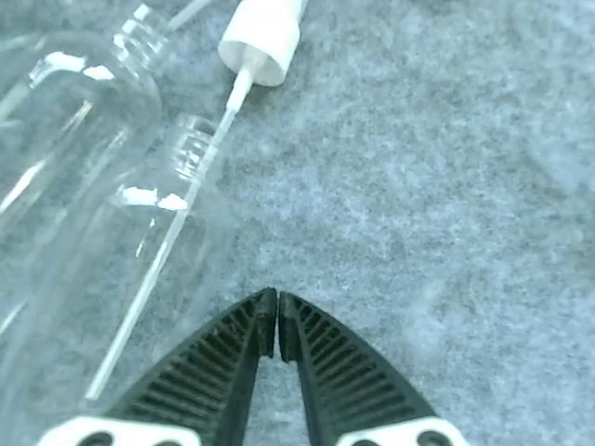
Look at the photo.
Less than 20 centimetres from the camera: is that where the surface at <240, 83> is? Yes or no? -> yes
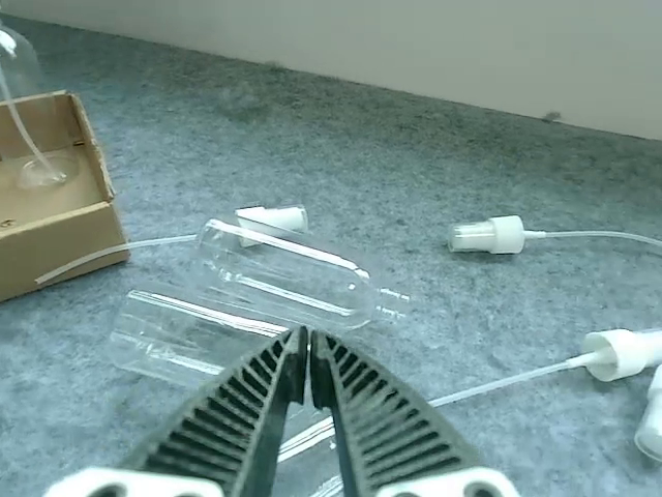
Less than 20 centimetres from the camera: is that where the surface at <146, 81> is? Yes or no? -> no
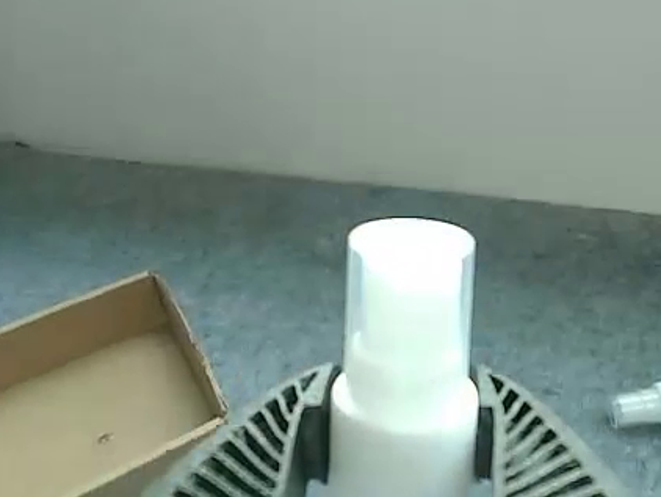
Less than 20 centimetres from the camera: is that where the surface at <364, 215> is? Yes or no? -> no
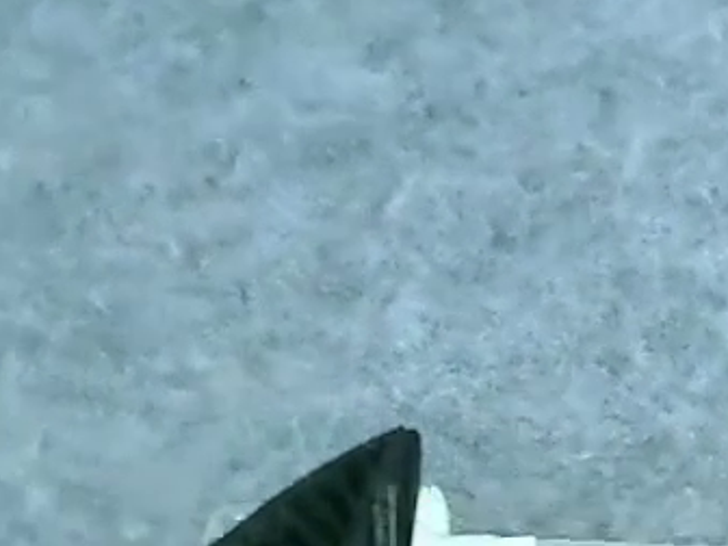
Less than 5 centimetres from the camera: is that where the surface at <252, 523> is? Yes or no? -> no
